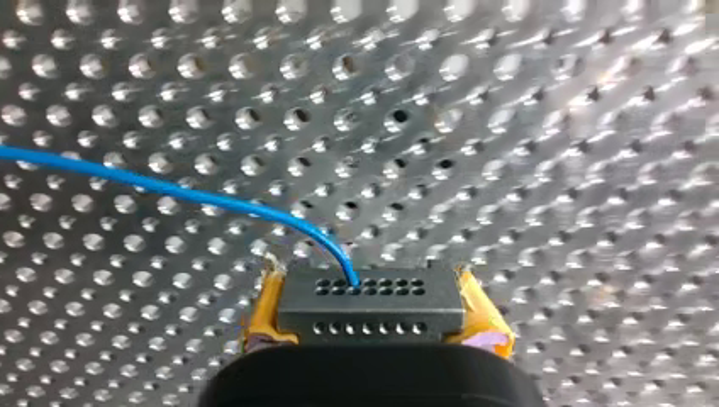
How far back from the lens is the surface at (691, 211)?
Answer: About 20.7 centimeters.
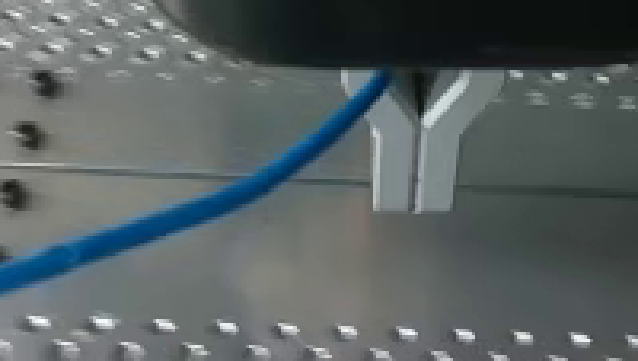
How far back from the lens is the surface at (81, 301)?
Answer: About 32.3 centimeters.
